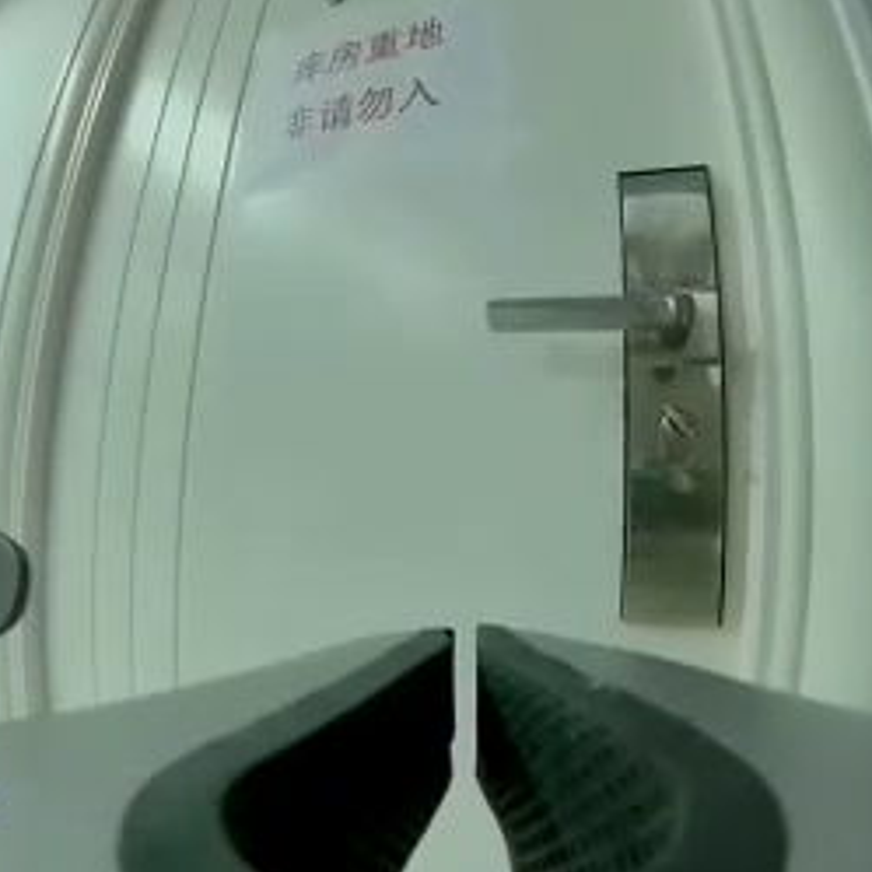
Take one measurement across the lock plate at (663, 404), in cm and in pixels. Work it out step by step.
True size ≈ 6.8 cm
Edges: (625, 397), (723, 397)
Apparent size = 723 − 625 = 98 px
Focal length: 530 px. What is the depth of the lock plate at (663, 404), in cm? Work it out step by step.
Depth = focal length × true size ÷ apparent size = 530 × 6.8 ÷ 98 = 36.8 cm
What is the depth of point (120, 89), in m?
0.691
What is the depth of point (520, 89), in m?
0.442
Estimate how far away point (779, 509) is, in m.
0.297
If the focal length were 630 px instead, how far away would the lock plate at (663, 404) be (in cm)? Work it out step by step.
Depth = focal length × true size ÷ apparent size = 630 × 6.8 ÷ 98 = 43.7 cm
